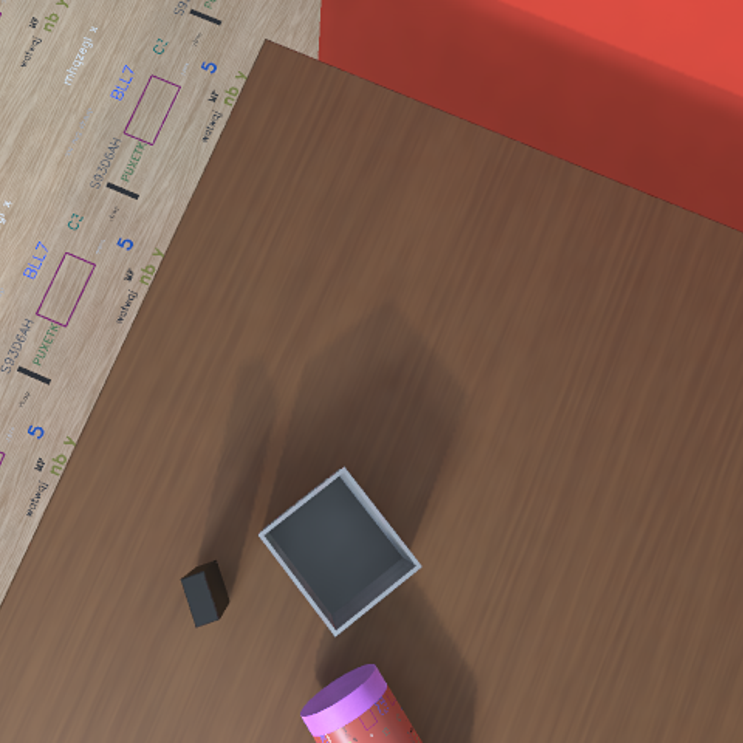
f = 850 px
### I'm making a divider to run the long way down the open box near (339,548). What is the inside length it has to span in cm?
~8 cm

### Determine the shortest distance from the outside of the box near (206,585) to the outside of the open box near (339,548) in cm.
~4 cm

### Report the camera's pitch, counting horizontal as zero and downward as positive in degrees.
~80 deg

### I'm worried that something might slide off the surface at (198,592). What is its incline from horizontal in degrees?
~1 deg

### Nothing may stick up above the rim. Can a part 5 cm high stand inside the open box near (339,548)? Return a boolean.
True

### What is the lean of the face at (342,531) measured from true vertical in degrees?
~90 deg

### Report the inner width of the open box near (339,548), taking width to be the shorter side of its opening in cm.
~7 cm

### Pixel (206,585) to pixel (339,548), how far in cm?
~13 cm

